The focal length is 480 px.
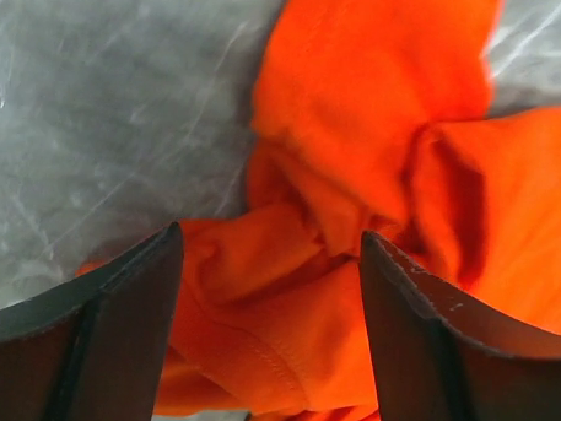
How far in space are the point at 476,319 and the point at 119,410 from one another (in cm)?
7.3

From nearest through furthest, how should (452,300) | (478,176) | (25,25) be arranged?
(452,300) < (25,25) < (478,176)

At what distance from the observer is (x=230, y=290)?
0.542 feet

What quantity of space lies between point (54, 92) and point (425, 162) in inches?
4.73

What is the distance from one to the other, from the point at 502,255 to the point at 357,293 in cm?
5.3

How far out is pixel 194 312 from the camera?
0.161 m

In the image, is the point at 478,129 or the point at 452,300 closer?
the point at 452,300

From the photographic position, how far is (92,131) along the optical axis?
0.152 meters

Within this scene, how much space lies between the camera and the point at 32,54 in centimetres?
13.6

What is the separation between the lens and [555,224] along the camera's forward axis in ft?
0.743

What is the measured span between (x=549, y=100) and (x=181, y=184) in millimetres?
177

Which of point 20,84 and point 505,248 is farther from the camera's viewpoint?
point 505,248

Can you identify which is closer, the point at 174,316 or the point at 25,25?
the point at 25,25

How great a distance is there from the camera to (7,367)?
6.1 centimetres

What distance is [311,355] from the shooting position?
17.2cm

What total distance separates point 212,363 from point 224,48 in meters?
0.103

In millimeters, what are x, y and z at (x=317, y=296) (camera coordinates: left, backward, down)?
(-13, -174, 31)

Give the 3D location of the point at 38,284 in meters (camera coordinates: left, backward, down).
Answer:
(0.084, -0.169, 0.025)

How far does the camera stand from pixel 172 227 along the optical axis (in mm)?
149

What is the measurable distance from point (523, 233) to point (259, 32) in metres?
0.149

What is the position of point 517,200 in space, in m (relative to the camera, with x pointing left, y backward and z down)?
(-0.081, -0.162, -0.003)

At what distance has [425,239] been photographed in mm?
165

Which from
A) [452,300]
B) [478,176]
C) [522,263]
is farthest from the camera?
[522,263]
